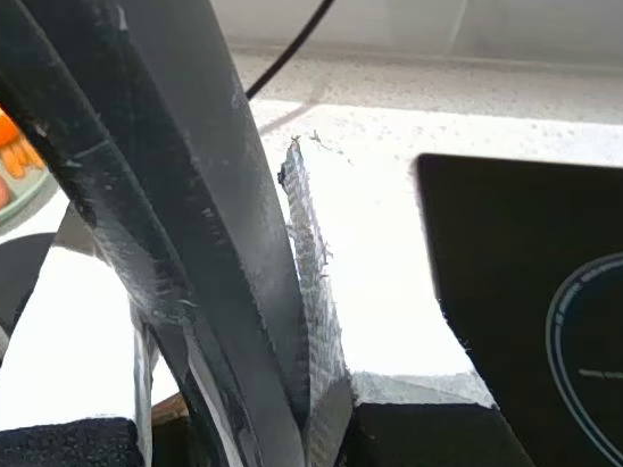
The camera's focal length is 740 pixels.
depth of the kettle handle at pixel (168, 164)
~7.1 centimeters
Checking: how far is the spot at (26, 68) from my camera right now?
~6.1 centimeters
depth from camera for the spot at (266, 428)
~9.9 centimeters
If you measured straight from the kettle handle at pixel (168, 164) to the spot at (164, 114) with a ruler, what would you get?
~0.5 centimeters
